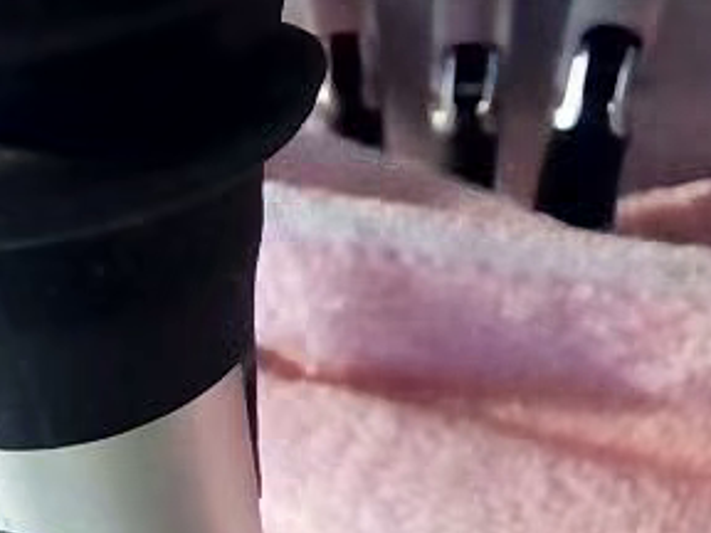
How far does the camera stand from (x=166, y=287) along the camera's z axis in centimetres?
7.0

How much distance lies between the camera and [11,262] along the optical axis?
5.8cm

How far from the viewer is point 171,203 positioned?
0.063 m

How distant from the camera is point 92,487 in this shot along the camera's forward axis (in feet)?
0.244

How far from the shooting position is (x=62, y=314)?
6.5 cm

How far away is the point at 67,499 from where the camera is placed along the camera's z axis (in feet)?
0.241

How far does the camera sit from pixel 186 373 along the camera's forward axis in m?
0.075

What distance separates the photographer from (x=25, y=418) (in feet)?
0.229

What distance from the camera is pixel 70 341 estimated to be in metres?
0.068
